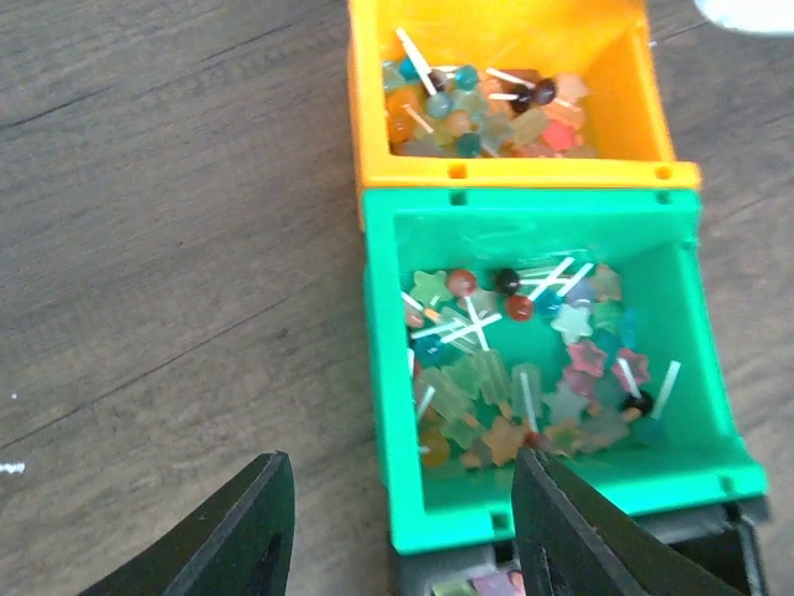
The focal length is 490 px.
> If someone slid the green plastic bin at (480,230) over to the orange bin at (597,40), would it travel up or down in the frame?
Up.
> Which way must the orange bin at (597,40) move to be centred horizontally in the photo, right or left?
Left.
> Quick one: is the green plastic bin at (480,230) right or left of the gripper in the frame?
Right.
